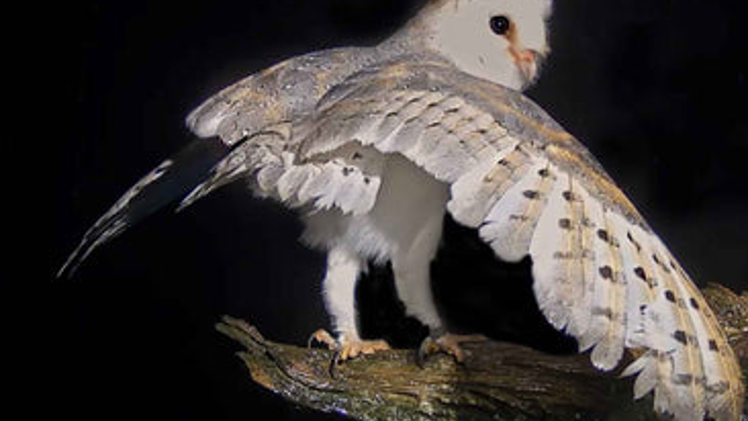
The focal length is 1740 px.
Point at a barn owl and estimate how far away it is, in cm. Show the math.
Location: (458, 168)
Edge pixels: (225, 88), (734, 358)
Apparent size = sqrt((734 - 225)**2 + (358 - 88)**2) = 576 px
Physical size ~ 36.0 cm
Distance from the camera = focal length * physical size / apparent size = 1740 * 36.0 / 576 = 108.8 cm
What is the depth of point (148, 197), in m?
1.182
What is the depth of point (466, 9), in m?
1.268
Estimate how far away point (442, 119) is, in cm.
105.0
